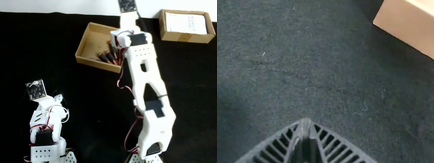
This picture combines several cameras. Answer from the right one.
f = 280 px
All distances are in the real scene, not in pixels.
* **point (431, 99) to point (343, 67) straight line:** 89 millimeters
* **spatial distance point (332, 47) to point (242, 1):** 100 millimeters
* **point (354, 27) distance from lens:** 297 millimeters
* **point (242, 1) depth from viewpoint:** 288 millimeters
* **point (332, 47) z distance from camera:** 280 millimeters
